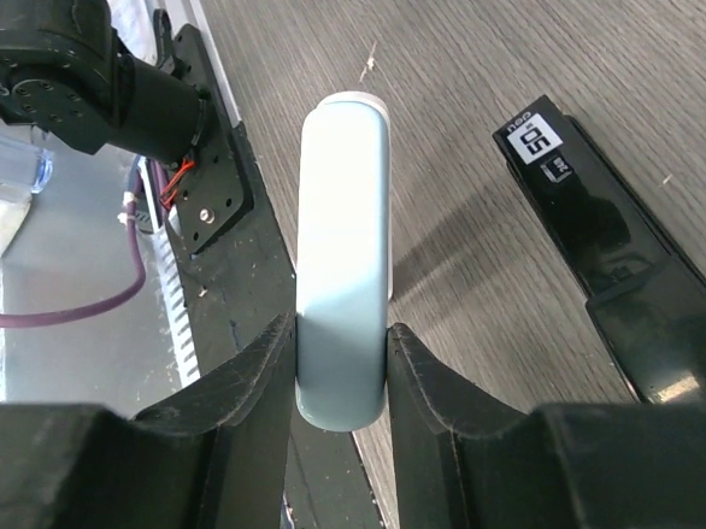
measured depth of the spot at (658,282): 4.7 in.
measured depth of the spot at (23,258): 22.8 in.
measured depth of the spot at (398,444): 4.5 in.
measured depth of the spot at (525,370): 7.4 in.
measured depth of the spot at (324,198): 5.5 in.
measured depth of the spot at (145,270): 14.0 in.
